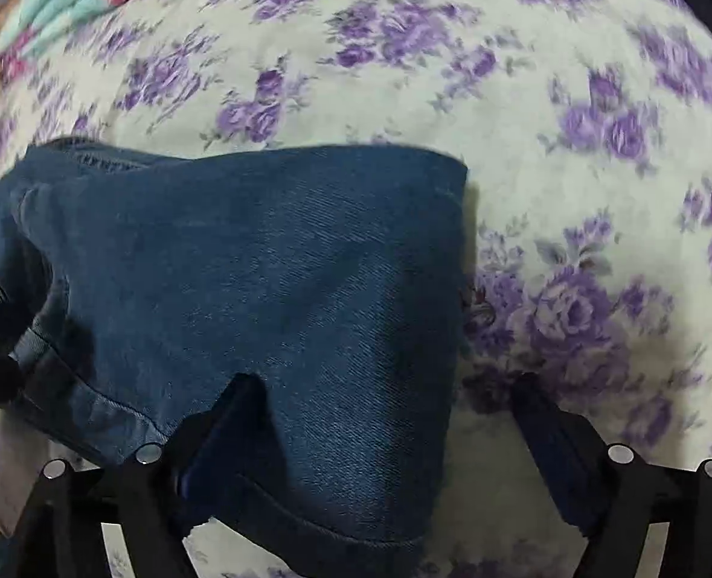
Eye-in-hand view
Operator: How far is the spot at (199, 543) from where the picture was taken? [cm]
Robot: 12.1 centimetres
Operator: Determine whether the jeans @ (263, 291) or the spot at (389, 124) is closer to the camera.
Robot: The jeans @ (263, 291)
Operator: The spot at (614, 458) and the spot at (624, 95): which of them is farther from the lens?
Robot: The spot at (624, 95)
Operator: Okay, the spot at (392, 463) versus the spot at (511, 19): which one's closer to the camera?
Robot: The spot at (392, 463)
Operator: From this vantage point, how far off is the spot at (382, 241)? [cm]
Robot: 9.6 centimetres
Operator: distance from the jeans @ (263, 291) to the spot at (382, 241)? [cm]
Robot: 3.7 centimetres
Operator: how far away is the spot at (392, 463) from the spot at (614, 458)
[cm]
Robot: 5.5 centimetres
